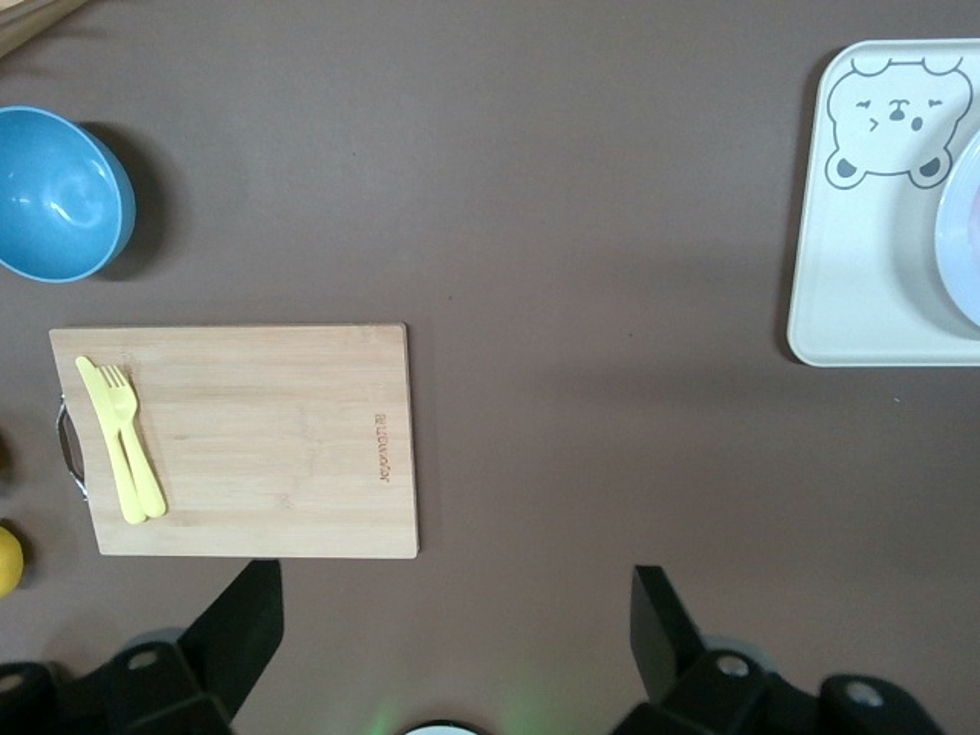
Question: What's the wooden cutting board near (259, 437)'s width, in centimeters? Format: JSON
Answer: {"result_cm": 32.6}

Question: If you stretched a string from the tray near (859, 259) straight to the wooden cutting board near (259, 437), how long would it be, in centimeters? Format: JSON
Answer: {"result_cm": 57.2}

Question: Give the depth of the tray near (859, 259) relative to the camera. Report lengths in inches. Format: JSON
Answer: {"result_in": 20.4}

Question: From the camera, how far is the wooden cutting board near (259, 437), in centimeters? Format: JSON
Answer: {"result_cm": 56.6}

